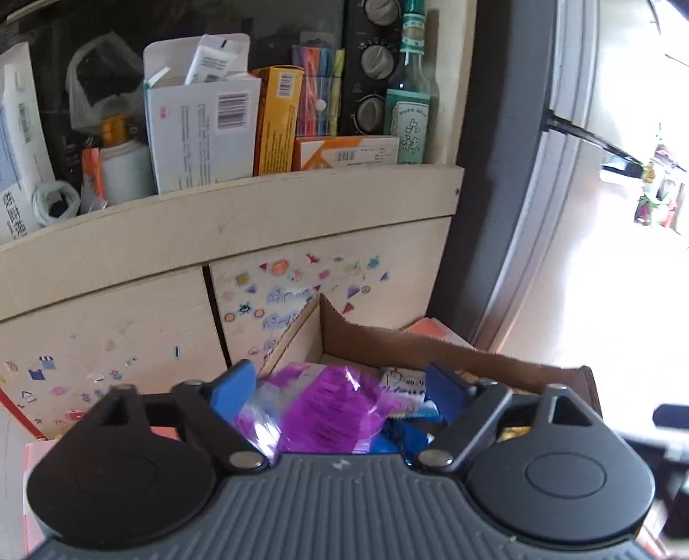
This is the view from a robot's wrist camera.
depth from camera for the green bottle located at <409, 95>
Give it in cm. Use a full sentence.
The distance from the camera to the green bottle located at <409, 95> is 27.9 centimeters.

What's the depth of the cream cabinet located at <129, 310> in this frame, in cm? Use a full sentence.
The cream cabinet located at <129, 310> has a depth from the camera of 21.8 centimeters.

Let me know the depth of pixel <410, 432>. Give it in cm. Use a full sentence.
From where the picture was taken, pixel <410, 432> is about 22.9 centimeters away.

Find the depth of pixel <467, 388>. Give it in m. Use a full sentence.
From the lens, pixel <467, 388> is about 0.102 meters away.

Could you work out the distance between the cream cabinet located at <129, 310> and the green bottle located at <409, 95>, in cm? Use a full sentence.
In the real scene, the cream cabinet located at <129, 310> and the green bottle located at <409, 95> are separated by 32.7 centimeters, point to point.

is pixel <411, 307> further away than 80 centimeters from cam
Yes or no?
no

